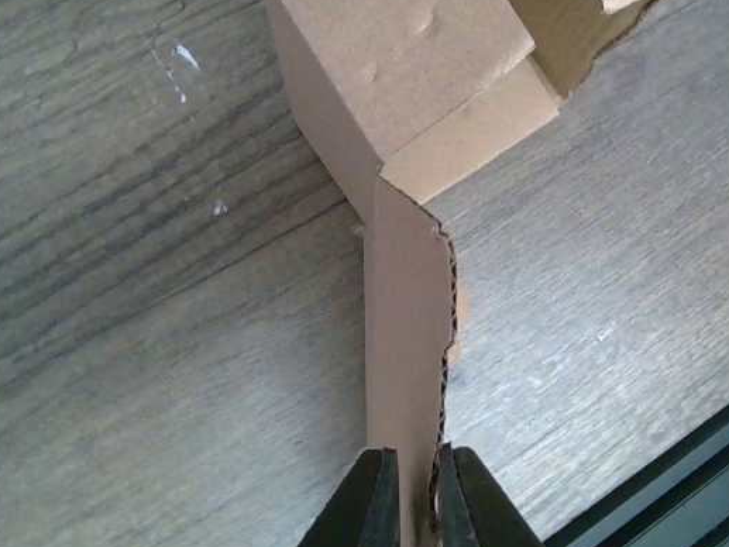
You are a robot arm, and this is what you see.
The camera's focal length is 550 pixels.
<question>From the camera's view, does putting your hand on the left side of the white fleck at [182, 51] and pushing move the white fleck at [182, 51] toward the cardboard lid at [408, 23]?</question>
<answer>yes</answer>
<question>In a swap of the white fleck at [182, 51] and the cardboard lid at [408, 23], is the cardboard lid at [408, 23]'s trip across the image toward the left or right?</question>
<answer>left</answer>
